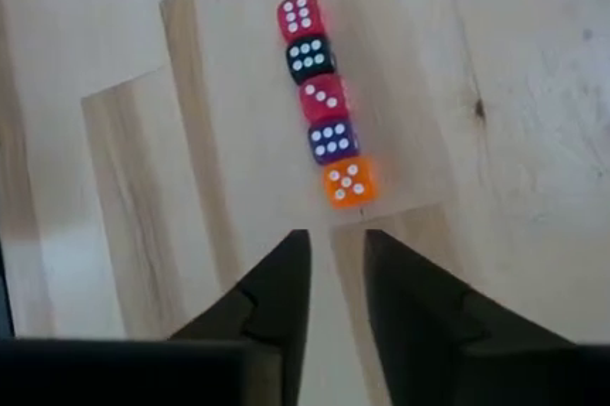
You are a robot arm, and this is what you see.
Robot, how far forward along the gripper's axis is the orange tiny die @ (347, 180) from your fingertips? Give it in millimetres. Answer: 34
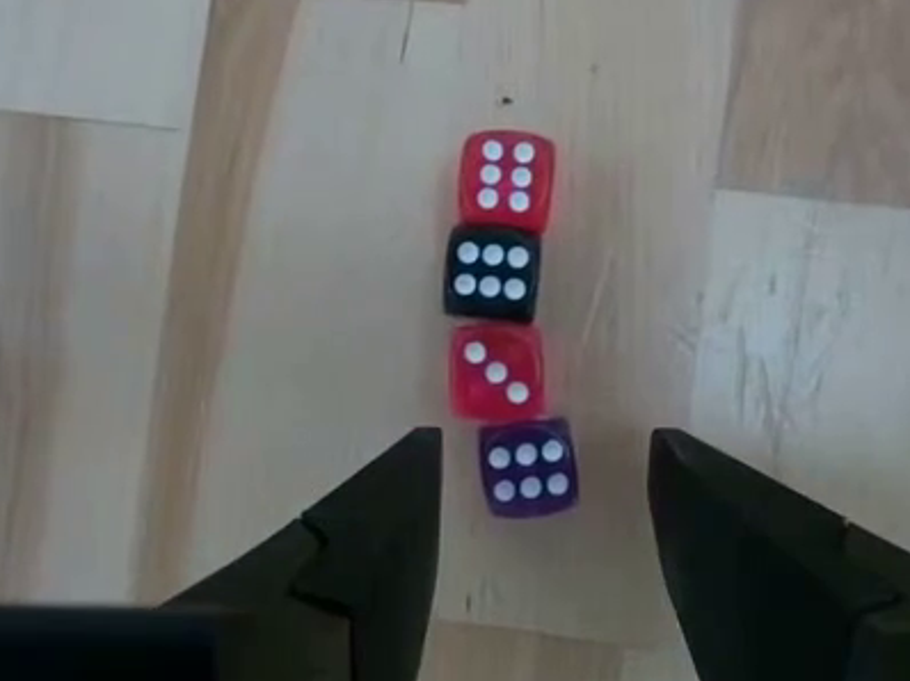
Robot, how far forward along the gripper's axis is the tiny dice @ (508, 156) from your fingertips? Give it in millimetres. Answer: 15
